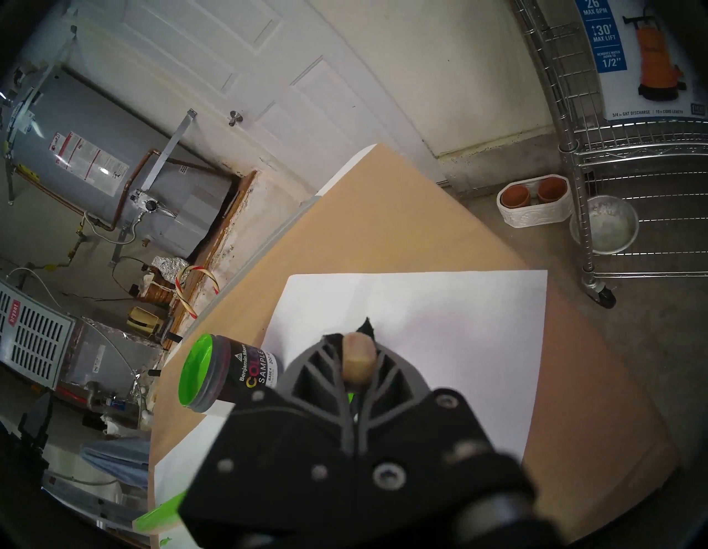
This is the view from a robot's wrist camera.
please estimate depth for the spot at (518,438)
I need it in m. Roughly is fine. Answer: 0.12
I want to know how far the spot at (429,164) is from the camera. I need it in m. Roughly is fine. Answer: 1.20
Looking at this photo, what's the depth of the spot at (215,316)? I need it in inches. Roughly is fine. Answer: 18
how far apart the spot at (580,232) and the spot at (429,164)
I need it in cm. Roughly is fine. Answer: 82
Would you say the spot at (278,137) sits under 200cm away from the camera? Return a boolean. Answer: True
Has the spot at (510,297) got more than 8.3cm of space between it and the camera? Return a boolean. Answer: True
